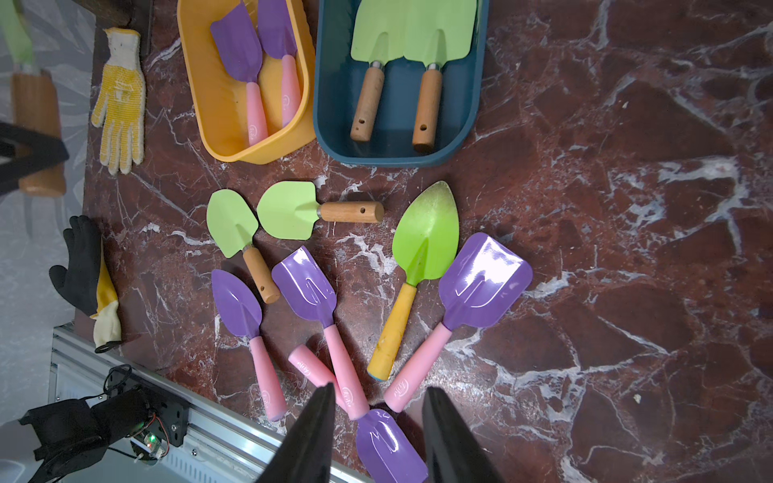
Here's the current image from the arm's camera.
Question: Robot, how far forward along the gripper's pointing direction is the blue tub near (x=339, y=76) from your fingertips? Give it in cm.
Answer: ~30.3cm

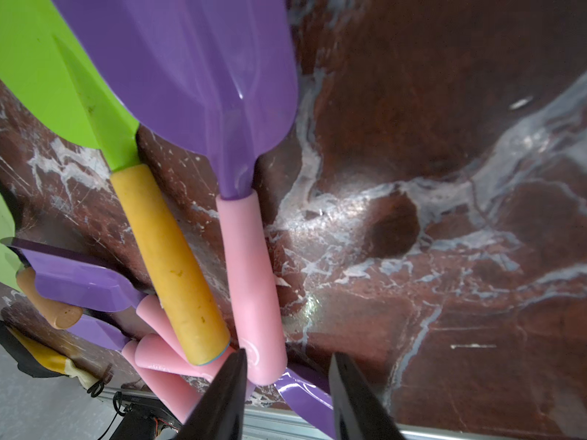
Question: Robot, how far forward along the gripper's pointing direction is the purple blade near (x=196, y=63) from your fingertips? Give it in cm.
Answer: ~2.5cm

